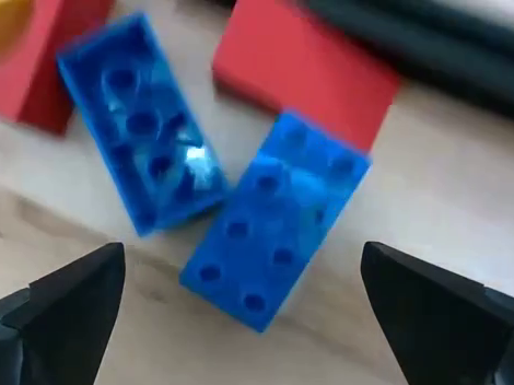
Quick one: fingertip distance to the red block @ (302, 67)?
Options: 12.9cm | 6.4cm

6.4cm

